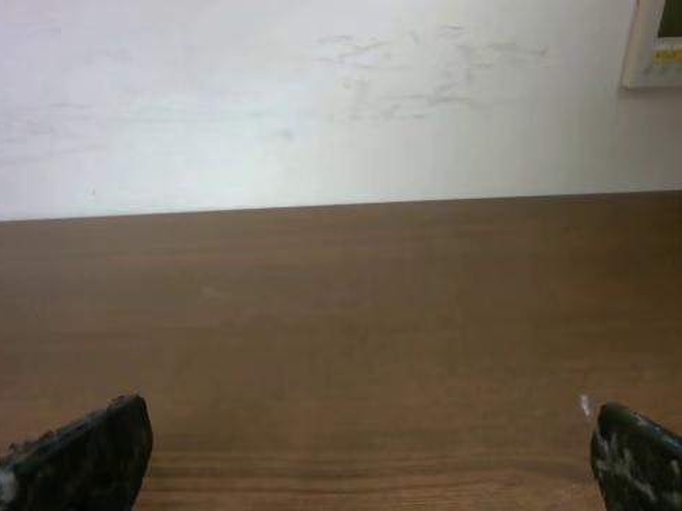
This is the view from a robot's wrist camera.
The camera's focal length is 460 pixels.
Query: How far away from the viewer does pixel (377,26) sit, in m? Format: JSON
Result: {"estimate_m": 0.524}
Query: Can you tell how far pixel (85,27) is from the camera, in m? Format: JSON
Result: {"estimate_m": 0.538}
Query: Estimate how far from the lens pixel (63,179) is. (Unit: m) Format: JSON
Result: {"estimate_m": 0.627}
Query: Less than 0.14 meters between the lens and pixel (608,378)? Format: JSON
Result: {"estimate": false}
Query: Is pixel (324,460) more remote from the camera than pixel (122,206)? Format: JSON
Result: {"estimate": false}
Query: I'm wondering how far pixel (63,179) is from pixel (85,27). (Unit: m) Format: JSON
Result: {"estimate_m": 0.196}
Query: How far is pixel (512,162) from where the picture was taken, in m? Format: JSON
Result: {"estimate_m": 0.596}
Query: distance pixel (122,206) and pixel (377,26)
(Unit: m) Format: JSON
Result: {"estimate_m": 0.407}
